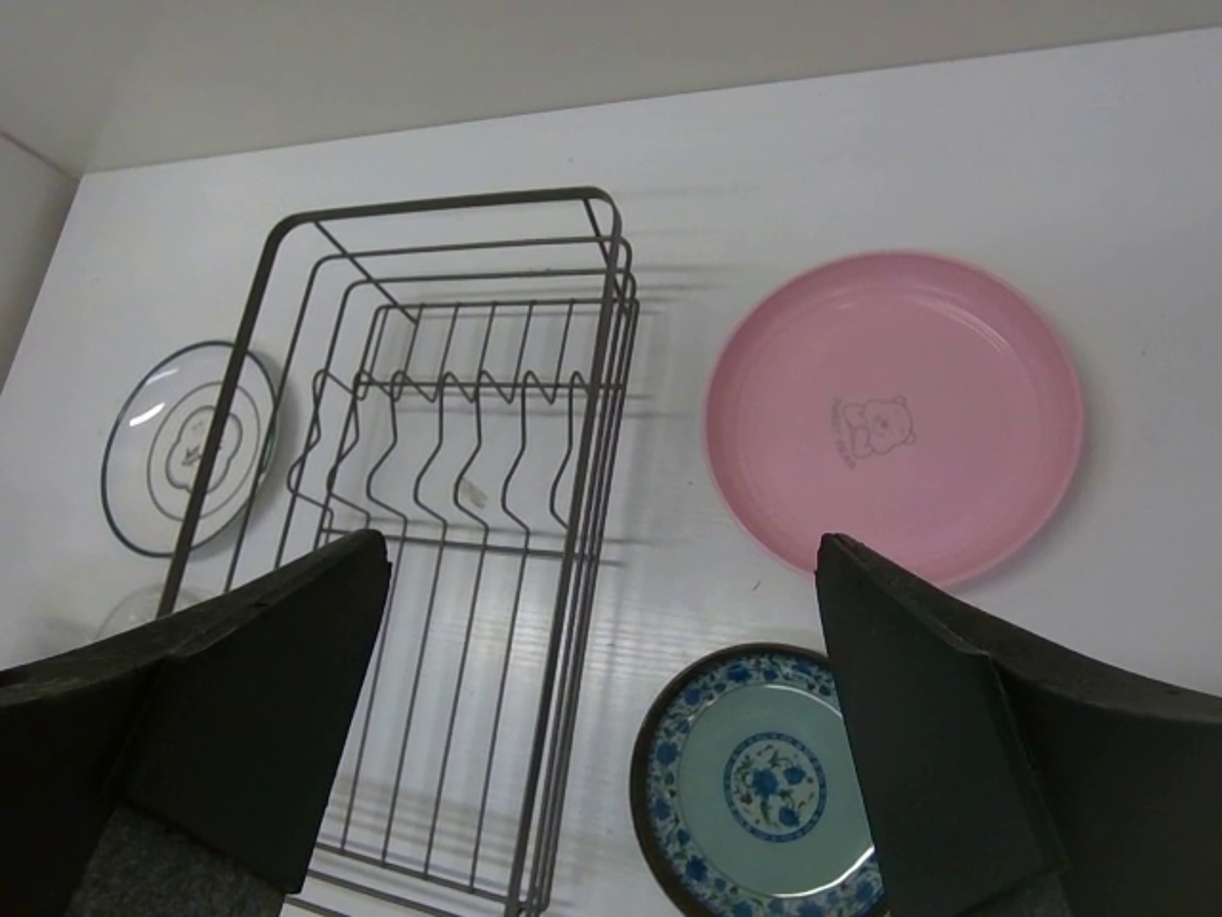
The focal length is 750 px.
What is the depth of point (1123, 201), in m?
0.43
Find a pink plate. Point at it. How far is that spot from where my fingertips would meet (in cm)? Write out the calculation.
Where the fingertips would meet: pixel (598, 549), depth ≈ 14.9 cm
Pink plate: pixel (898, 396), depth ≈ 43.3 cm
Forward = object depth - fingertip depth = 43.3 - 14.9 = 28.4 cm
Right of the fingertips ≈ 16.2 cm
Down from the fingertips ≈ -5.2 cm
Straight-line distance = √(forward² + right² + down²) = √(28.4² + 16.2² + (-5.2)²) = 33.1 cm
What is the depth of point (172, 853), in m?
0.08
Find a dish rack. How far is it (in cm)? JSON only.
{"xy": [443, 339], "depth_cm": 55.8}
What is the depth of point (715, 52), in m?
0.51
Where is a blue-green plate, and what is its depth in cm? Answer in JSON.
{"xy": [749, 812], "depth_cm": 39.7}
